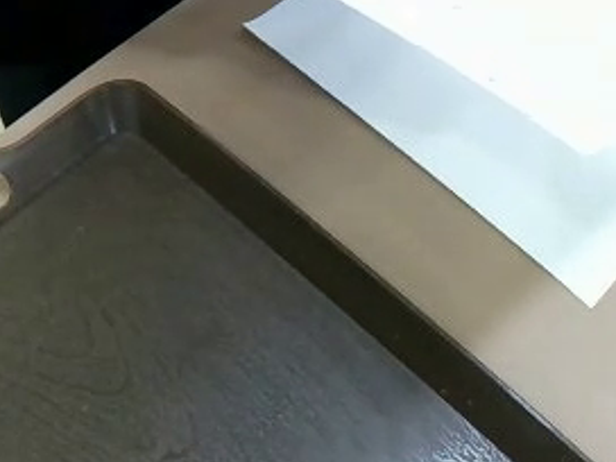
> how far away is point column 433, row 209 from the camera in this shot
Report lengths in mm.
around 468 millimetres
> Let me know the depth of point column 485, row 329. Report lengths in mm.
around 430 millimetres
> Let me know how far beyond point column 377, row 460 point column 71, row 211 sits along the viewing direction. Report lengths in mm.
around 69 millimetres
